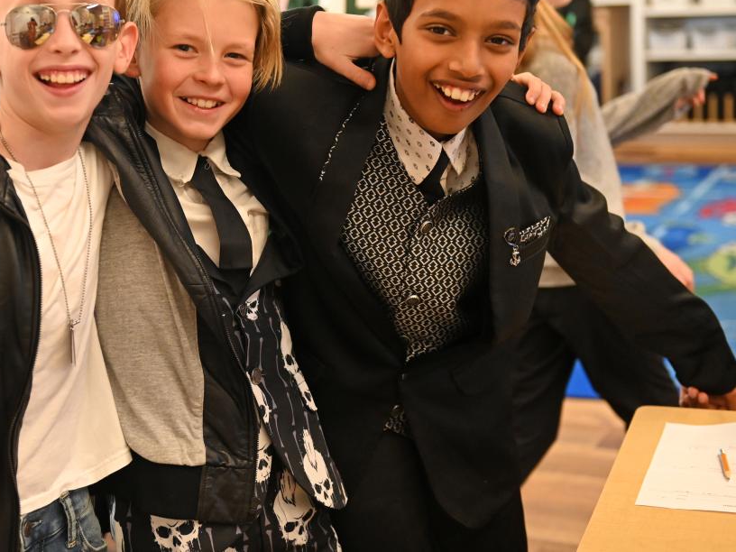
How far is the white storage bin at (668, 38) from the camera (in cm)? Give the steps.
Edges: (647, 39), (688, 39)
Actual size ≈ 25.1 cm
Size in the image = 688 - 647 = 41 px
Focal length ≈ 1200 px
Distance from the camera = focal length · actual size / size in the image = 1200 · 25.1 / 41 = 734.6 cm
